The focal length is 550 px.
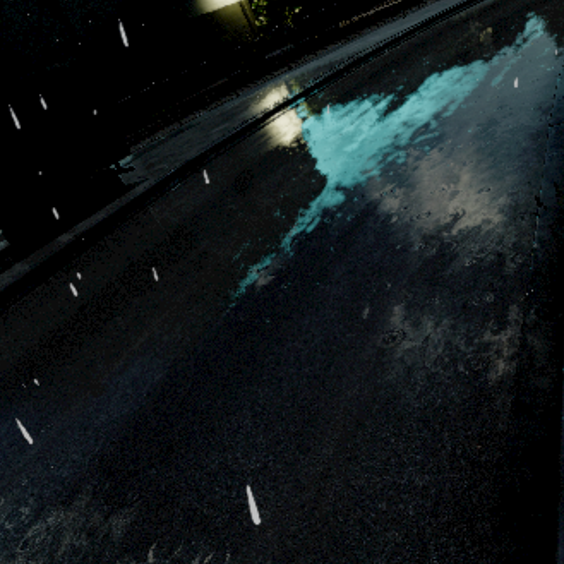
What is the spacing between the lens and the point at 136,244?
12.5 meters

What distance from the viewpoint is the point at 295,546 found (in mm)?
3708

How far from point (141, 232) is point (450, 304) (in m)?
9.39

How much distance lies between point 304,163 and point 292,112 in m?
7.52

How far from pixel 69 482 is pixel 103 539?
1126 millimetres

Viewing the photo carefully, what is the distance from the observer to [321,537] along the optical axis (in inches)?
144

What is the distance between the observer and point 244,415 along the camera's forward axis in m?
5.27

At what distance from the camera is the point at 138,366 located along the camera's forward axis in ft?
23.7

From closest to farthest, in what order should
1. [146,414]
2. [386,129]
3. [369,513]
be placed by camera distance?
1. [369,513]
2. [146,414]
3. [386,129]

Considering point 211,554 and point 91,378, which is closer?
point 211,554

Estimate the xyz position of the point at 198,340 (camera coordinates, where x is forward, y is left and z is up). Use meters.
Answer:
(7.11, 1.01, -0.74)

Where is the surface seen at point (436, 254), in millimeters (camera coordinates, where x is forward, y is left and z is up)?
(6296, -1836, 324)

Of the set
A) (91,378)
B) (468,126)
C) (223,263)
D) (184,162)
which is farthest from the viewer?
(184,162)

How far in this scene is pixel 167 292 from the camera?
9.09 m

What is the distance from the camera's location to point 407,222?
7.45m

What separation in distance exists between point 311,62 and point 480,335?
27076mm

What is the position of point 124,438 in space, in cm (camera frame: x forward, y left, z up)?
(590, 157, -160)

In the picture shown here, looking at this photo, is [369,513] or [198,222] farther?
[198,222]

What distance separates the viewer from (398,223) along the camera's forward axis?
752cm

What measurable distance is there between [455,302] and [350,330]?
1.13m

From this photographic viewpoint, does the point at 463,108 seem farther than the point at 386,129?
No

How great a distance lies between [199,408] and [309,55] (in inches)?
1241

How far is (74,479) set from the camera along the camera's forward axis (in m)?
5.65
